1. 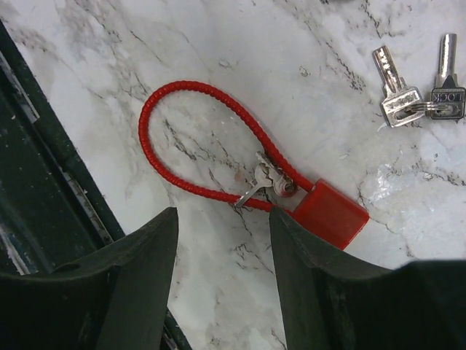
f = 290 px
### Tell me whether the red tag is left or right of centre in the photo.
right

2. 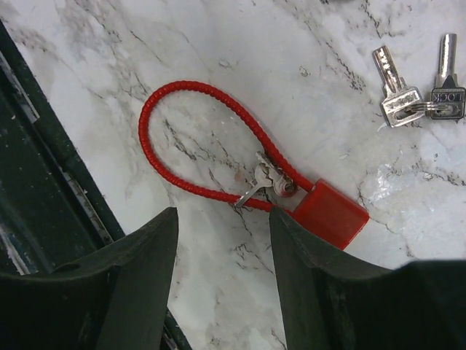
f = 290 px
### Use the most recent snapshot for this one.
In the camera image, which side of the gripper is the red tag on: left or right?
right

